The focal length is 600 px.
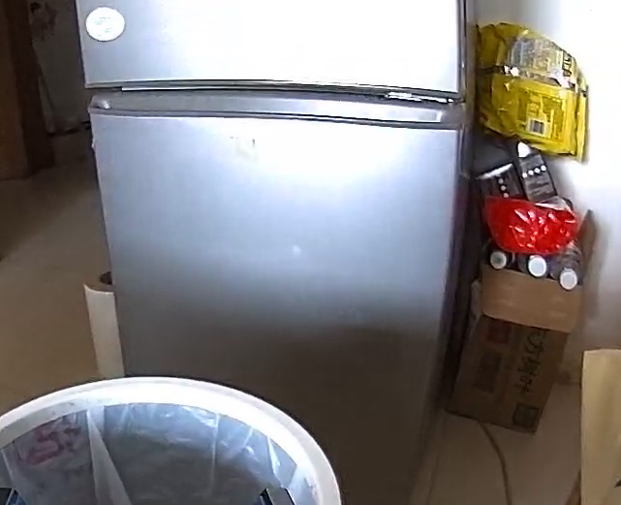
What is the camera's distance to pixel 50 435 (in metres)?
0.370

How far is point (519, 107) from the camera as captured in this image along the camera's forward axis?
977 millimetres

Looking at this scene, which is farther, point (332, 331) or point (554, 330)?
point (554, 330)

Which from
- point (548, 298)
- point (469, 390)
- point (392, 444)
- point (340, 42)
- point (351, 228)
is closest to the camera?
point (340, 42)

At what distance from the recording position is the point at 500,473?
99.3 cm

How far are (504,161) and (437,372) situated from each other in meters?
0.431

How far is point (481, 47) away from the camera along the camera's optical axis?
38.90 inches

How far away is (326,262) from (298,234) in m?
0.047

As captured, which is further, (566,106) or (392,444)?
(566,106)

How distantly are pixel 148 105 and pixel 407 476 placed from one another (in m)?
0.619

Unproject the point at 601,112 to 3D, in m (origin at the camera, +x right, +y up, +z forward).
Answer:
(0.575, 0.281, 1.038)

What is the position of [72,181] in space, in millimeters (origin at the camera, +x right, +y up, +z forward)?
(-1136, 369, 2740)

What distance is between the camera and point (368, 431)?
80.5 cm

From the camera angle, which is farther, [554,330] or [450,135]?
[554,330]

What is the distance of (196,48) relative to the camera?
68.3 cm

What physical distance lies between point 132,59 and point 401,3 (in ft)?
1.125

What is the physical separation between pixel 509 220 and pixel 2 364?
1.115 m

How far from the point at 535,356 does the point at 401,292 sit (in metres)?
0.469

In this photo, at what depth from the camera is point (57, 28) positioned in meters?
3.176

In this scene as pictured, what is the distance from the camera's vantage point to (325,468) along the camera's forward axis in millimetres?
327

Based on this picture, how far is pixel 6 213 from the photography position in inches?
90.25

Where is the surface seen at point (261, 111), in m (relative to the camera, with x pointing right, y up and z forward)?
(-0.051, 0.163, 0.683)

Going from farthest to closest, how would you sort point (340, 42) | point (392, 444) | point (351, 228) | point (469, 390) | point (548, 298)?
point (469, 390)
point (548, 298)
point (392, 444)
point (351, 228)
point (340, 42)
